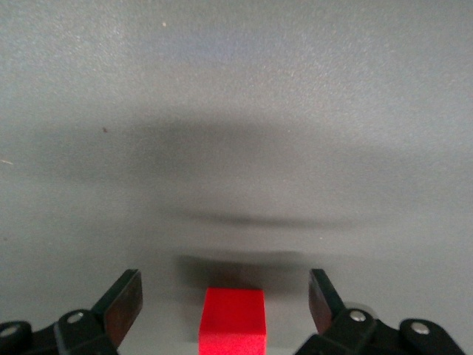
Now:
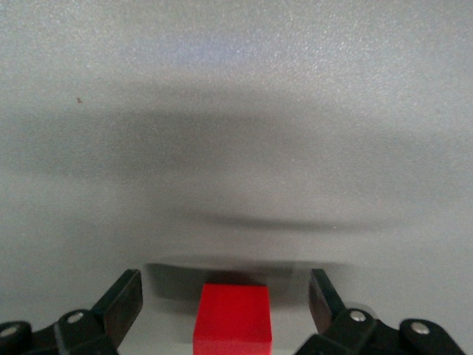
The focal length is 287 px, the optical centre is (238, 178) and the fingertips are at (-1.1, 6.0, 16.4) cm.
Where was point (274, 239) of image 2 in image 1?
[272, 236]
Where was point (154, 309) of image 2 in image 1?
[161, 306]
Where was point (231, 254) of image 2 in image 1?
[233, 251]
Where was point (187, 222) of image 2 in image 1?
[192, 223]
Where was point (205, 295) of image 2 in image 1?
[209, 298]
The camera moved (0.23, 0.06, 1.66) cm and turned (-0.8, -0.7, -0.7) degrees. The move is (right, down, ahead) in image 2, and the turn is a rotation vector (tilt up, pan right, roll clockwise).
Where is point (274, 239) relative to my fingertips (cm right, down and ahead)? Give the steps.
Match in image 1: (272, 236)
Lens distortion: small
Corrected for the turn = (272, 236) rotated by (0.8, 0.7, 0.7) degrees = (275, 232)
Parallax in y = 232 - 239 = -7 px, too small to triangulate
Estimated depth ≈ 14.6 cm
Right of the camera = (x - centre x) × depth / focal length = (274 - 238) × 14.6 / 287 = 1.8 cm
Down from the camera = (y - centre y) × depth / focal length = (239 - 178) × 14.6 / 287 = 3.1 cm
Offset = (right, down, depth) - fingertips = (1.8, 3.1, 14.6) - (-1.1, 6.0, 16.4) = (2.9, -2.9, -1.8) cm
If I closed now, would that point be between the fingertips? no
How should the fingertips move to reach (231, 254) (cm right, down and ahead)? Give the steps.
Match in image 1: (233, 251)
Lens distortion: small
Corrected for the turn = (233, 251) rotated by (0.8, 0.7, 0.7) degrees = (236, 247)
Parallax in y = 247 - 254 = -7 px, too small to triangulate
Estimated depth ≈ 14.9 cm
Right of the camera = (x - centre x) × depth / focal length = (231 - 238) × 14.9 / 287 = -0.4 cm
Down from the camera = (y - centre y) × depth / focal length = (254 - 178) × 14.9 / 287 = 3.9 cm
Offset = (right, down, depth) - fingertips = (-0.4, 3.9, 14.9) - (-1.1, 6.0, 16.4) = (0.7, -2.1, -1.5) cm
If I closed now, would that point be between the fingertips? no
